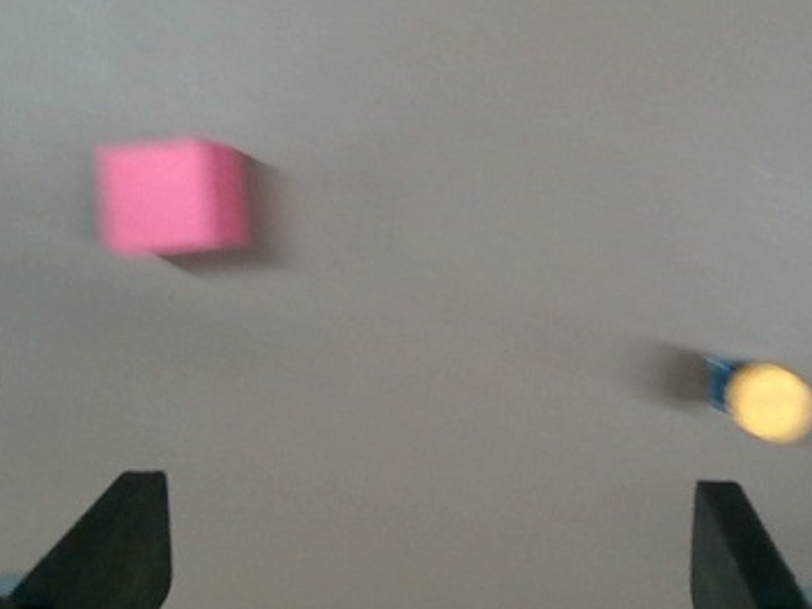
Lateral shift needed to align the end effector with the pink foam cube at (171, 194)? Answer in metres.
Measured sideways from the fingers, the position of the pink foam cube at (171, 194) is 0.166 metres left.
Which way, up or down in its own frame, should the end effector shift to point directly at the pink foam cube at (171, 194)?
For pointing at the pink foam cube at (171, 194), the required vertical shift in the tool frame is up.
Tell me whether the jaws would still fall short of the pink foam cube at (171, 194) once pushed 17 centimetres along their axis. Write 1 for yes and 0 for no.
1
